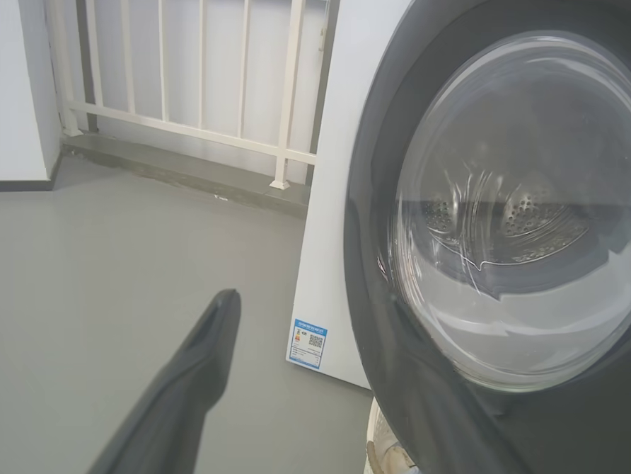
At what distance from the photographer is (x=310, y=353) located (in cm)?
68.7

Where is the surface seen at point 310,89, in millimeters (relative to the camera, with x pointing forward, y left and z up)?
(1435, 19, 587)

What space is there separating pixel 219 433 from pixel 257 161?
4.320ft

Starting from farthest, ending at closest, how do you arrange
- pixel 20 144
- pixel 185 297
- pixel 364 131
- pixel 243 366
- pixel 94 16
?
pixel 94 16 > pixel 20 144 > pixel 185 297 > pixel 243 366 > pixel 364 131

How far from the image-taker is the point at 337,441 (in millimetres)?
590

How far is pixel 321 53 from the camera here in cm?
136.2

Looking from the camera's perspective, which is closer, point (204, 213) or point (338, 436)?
point (338, 436)

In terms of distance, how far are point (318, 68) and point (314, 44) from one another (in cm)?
8.5

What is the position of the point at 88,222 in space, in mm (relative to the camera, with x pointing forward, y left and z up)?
(1179, 772, 46)

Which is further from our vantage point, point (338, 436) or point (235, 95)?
point (235, 95)

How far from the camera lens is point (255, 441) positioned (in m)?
0.564

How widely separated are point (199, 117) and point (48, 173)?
643mm

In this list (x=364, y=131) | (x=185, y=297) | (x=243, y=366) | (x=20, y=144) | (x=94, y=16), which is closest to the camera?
(x=364, y=131)

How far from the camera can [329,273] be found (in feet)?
2.000

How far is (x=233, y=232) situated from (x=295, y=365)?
2.191 ft

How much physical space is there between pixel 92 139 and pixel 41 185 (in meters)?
0.583

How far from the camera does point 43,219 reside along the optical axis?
1.158m

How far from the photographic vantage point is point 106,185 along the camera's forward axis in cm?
152.5

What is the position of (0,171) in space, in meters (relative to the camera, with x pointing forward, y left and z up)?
(1.285, 1.177, 0.247)

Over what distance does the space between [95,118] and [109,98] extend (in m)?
0.220

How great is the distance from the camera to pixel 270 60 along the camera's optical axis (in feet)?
4.699

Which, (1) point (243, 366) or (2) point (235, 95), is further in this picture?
(2) point (235, 95)

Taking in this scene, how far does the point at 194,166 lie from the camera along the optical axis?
169.1cm
